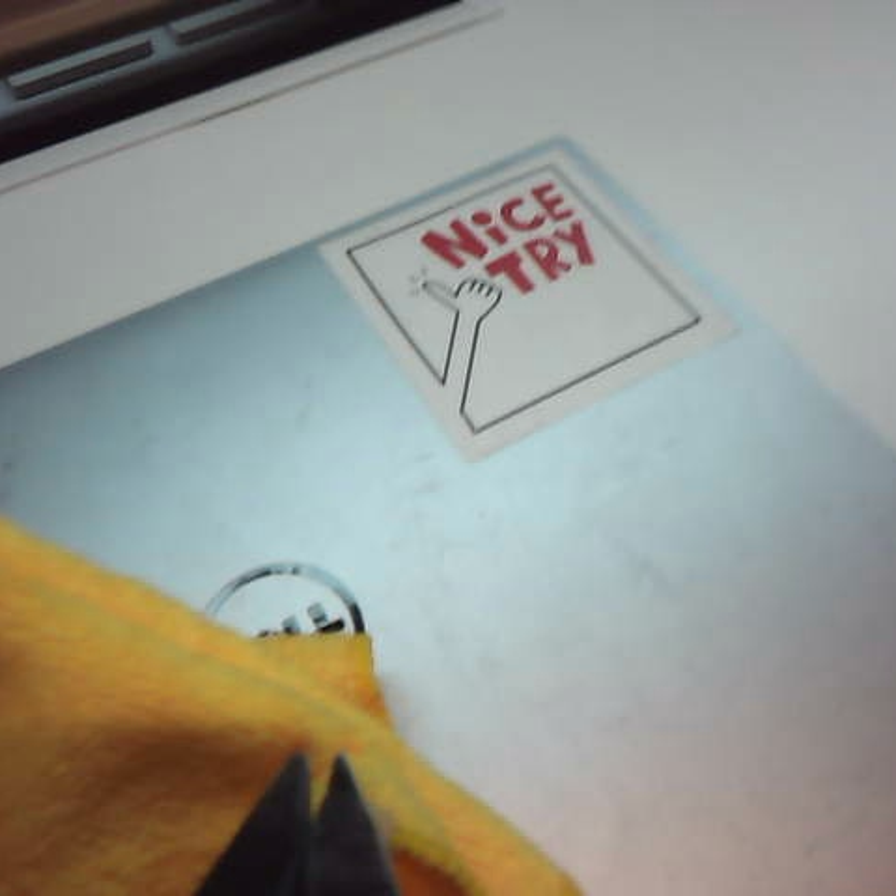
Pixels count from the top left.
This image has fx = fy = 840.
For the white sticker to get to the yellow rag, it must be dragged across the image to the left.
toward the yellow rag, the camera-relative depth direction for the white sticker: closer
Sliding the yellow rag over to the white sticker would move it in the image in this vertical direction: up.
